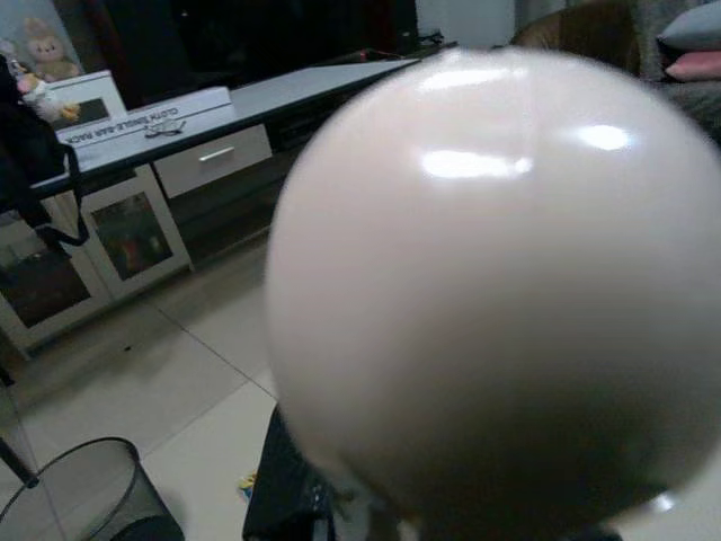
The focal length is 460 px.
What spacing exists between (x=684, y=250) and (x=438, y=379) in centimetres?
4.0

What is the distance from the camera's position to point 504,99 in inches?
2.99

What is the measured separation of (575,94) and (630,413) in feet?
0.170

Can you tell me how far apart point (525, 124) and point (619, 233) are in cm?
2.2

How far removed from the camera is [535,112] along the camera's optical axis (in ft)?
0.242

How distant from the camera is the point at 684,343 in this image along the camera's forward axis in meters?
0.067

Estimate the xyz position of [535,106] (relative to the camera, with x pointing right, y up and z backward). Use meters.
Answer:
(0.028, 0.027, -0.074)

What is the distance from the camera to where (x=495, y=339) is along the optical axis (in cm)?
6.5

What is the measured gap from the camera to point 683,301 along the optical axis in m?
0.066

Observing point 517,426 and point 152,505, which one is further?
point 152,505

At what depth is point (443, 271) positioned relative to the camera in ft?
0.220

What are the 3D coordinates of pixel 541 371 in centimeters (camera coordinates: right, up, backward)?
(2.6, -1.5, -6.6)

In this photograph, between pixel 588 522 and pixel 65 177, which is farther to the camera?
pixel 65 177

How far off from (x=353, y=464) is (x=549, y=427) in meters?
0.036

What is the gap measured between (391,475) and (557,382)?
3.4cm

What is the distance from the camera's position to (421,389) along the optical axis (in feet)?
0.228

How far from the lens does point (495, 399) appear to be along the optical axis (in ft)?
0.220

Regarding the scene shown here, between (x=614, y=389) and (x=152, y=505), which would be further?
(x=152, y=505)

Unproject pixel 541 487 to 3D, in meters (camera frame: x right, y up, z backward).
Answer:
(0.029, -0.035, -0.074)

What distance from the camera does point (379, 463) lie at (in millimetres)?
80
